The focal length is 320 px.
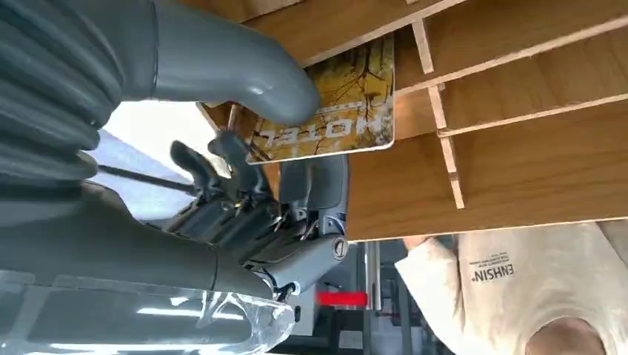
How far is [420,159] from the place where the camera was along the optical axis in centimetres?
19.2

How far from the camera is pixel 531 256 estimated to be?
0.68 meters

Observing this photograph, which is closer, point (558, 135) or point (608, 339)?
point (558, 135)

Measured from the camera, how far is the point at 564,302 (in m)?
0.62

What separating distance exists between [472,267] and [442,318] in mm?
131

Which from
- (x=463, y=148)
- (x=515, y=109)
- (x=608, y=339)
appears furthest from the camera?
(x=608, y=339)

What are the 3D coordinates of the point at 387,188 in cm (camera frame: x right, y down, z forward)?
(4.5, 0.6, 19.5)

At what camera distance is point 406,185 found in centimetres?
19.0

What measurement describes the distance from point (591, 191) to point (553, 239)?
677mm

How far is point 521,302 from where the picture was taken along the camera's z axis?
646 mm

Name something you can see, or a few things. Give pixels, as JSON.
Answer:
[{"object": "yellow card", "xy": [333, 111]}]

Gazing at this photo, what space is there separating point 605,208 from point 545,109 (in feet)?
0.20

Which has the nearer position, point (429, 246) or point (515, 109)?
point (515, 109)

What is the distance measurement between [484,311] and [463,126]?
0.69m

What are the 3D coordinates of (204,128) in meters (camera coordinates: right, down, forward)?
(-0.117, -0.055, 0.343)

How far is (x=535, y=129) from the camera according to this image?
165 millimetres

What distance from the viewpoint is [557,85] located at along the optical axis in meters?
0.12

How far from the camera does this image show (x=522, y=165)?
161 millimetres
